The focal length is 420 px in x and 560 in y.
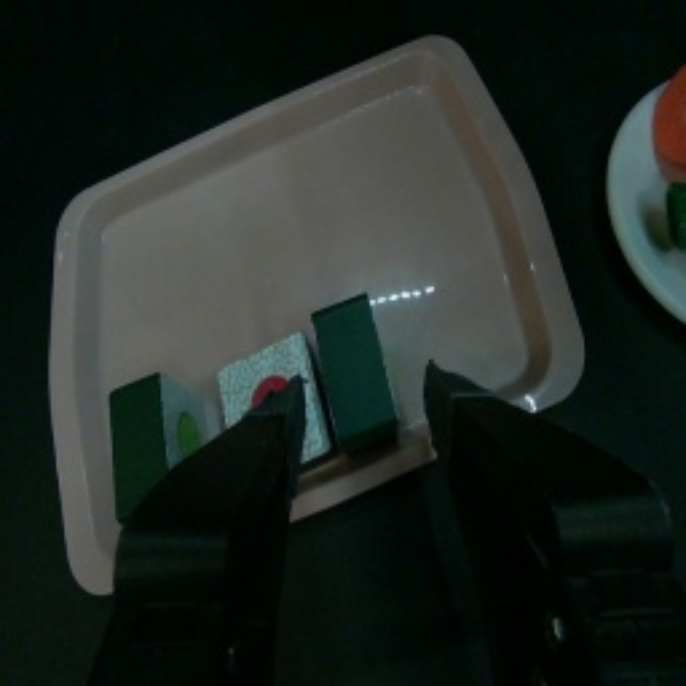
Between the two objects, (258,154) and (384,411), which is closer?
(384,411)

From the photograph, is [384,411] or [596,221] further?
[596,221]

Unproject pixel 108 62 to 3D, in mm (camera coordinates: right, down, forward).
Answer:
(-154, -136, 272)

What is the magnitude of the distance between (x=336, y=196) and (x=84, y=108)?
0.174 meters

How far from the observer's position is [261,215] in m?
0.220

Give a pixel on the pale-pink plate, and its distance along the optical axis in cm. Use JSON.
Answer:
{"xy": [242, 245], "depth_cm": 21.6}

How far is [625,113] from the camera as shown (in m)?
0.216

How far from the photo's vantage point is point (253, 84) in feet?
0.822

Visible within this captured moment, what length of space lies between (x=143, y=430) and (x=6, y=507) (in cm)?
9.8

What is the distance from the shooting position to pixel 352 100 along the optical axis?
0.753ft

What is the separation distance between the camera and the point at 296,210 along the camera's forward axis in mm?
219

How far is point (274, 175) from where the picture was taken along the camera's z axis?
22.6 cm

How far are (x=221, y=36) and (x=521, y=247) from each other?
0.687 feet

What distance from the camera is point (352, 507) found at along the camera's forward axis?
0.176 meters

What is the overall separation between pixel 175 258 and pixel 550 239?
0.184 meters

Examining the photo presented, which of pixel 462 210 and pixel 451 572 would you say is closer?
pixel 451 572

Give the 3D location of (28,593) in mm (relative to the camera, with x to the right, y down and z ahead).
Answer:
(-138, 83, 182)

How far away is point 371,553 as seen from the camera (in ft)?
0.559
